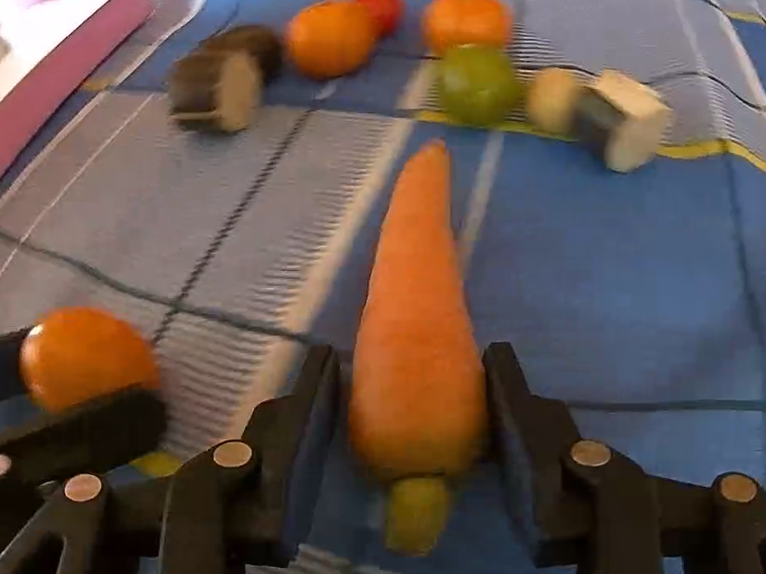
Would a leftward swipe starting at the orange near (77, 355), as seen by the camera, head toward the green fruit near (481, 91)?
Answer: no
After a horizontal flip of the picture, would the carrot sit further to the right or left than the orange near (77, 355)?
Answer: left
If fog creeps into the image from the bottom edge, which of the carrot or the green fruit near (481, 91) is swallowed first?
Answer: the carrot
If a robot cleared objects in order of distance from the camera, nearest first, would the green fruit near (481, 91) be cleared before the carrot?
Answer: no
